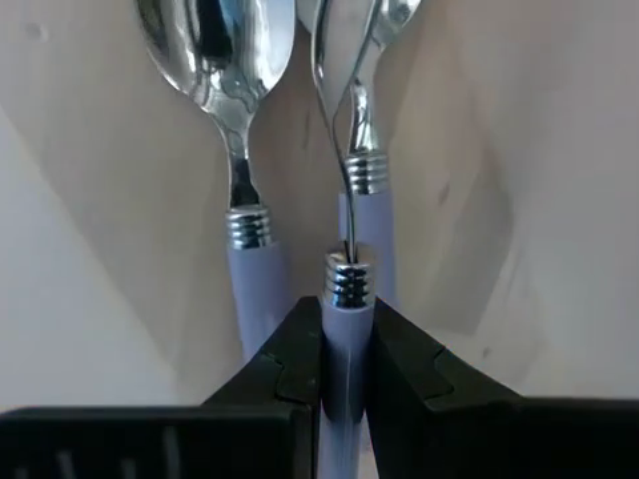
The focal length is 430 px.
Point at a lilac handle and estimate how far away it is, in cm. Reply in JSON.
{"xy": [264, 301], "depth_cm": 11.1}
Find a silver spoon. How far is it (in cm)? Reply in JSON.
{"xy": [220, 40], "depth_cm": 9.2}
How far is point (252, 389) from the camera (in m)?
0.06
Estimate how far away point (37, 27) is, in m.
0.10
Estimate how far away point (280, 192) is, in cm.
11.3
